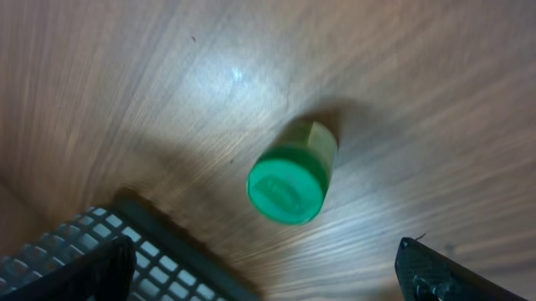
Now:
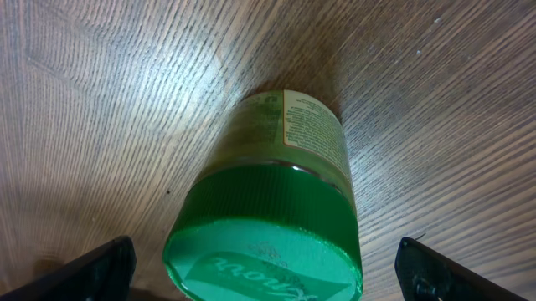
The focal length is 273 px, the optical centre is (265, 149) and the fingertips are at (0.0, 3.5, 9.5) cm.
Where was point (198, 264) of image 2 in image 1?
[261, 180]
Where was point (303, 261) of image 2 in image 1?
[304, 188]
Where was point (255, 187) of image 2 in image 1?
[293, 155]
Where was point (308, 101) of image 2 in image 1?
[324, 129]
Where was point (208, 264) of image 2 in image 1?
[265, 181]
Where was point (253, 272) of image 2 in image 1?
[281, 190]
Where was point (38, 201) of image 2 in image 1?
[148, 147]
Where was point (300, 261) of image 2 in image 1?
[303, 188]
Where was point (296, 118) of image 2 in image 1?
[315, 135]
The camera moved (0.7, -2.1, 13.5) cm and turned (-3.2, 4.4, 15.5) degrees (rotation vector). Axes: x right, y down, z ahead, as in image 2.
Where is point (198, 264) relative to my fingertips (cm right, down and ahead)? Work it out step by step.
Match in image 1: (261, 180)
Lens distortion: small
Without the rotation = (261, 180) rotated by (3.2, -4.4, -15.5) degrees = (247, 168)
Parallax in y = 168 - 264 = -96 px
Pixels from centre = 168 - 149 = 19 px
Depth = (focal length * move down - pixels from centre * move ahead) / parallax = (273 * (-2.1) - 19 * 13.5) / (-96) = (-573.3 - 256.5) / (-96) = -829.8 / (-96) = 8.6 cm
Right of the camera = (x - centre x) * depth / focal length = (198 - 265) * 8.6 / 273 = -2.1 cm
Down from the camera = (y - centre y) * depth / focal length = (264 - 149) * 8.6 / 273 = 3.6 cm
From the fingertips = (right, down, depth) - fingertips = (-2.1, 3.6, 8.6) - (0.0, 3.5, 9.5) = (-2.1, 0.1, -0.9) cm
Between the fingers? maybe
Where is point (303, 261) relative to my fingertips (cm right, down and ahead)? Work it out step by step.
Match in image 1: (304, 188)
Lens distortion: small
Without the rotation = (304, 188) rotated by (3.2, -4.4, -15.5) degrees = (290, 164)
Parallax in y = 164 - 261 = -97 px
Pixels from centre = 164 - 149 = 15 px
Depth = (focal length * move down - pixels from centre * move ahead) / parallax = (273 * (-2.1) - 15 * 13.5) / (-97) = (-573.3 - 202.5) / (-97) = -775.8 / (-97) = 8.0 cm
Right of the camera = (x - centre x) * depth / focal length = (303 - 265) * 8.0 / 273 = 1.1 cm
Down from the camera = (y - centre y) * depth / focal length = (261 - 149) * 8.0 / 273 = 3.3 cm
From the fingertips = (right, down, depth) - fingertips = (1.1, 3.3, 8.0) - (0.0, 3.5, 9.5) = (1.1, -0.2, -1.5) cm
Between the fingers? yes
